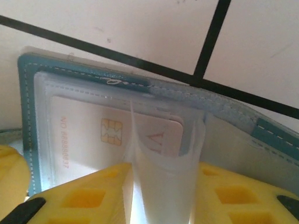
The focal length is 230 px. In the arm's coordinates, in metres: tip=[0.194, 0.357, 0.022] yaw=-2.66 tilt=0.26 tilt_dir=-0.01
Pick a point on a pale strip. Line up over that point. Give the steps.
Pale strip: at (166, 209)
Going straight down, the gripper lands at: (159, 173)
Error right in the image: about 0.003 m
Error up in the image: about -0.018 m
Image right, in the arm's axes = (cos(yaw), sin(yaw)) = (cos(-2.66), sin(-2.66)) = (-0.886, -0.463)
Image up, in the arm's axes = (-sin(yaw), cos(yaw)) = (0.463, -0.886)
Move = error right * image right + error up * image up = 0.003 * (-0.886, -0.463) + (-0.018) * (0.463, -0.886) = (-0.011, 0.015) m
New position = tip + move = (0.194, 0.357) + (-0.011, 0.015) = (0.183, 0.372) m
Distance to move = sqrt((-0.011)^2 + 0.015^2) = 0.019 m
Lined up before moving (within 0.02 m)? 0.019 < 0.02, so yes
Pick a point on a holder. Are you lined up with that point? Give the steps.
Holder: at (29, 121)
Going straight down, the gripper lands at: (159, 173)
Error right in the image: about -0.064 m
Error up in the image: about 0.014 m
Image right, in the arm's axes = (cos(yaw), sin(yaw)) = (cos(-2.66), sin(-2.66)) = (-0.886, -0.463)
Image up, in the arm's axes = (-sin(yaw), cos(yaw)) = (0.463, -0.886)
Move = error right * image right + error up * image up = -0.064 * (-0.886, -0.463) + 0.014 * (0.463, -0.886) = (0.063, 0.017) m
New position = tip + move = (0.194, 0.357) + (0.063, 0.017) = (0.257, 0.374) m
Distance to move = sqrt(0.063^2 + 0.017^2) = 0.065 m
Lined up (within 0.02 m)? 0.065 >= 0.02, so no
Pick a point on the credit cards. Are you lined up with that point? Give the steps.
Credit cards: at (84, 127)
Going straight down, the gripper lands at: (159, 173)
Error right in the image: about -0.034 m
Error up in the image: about 0.015 m
Image right, in the arm's axes = (cos(yaw), sin(yaw)) = (cos(-2.66), sin(-2.66)) = (-0.886, -0.463)
Image up, in the arm's axes = (-sin(yaw), cos(yaw)) = (0.463, -0.886)
Move = error right * image right + error up * image up = -0.034 * (-0.886, -0.463) + 0.015 * (0.463, -0.886) = (0.037, 0.002) m
New position = tip + move = (0.194, 0.357) + (0.037, 0.002) = (0.231, 0.359) m
Distance to move = sqrt(0.037^2 + 0.002^2) = 0.037 m
Lined up (within 0.02 m)? 0.037 >= 0.02, so no
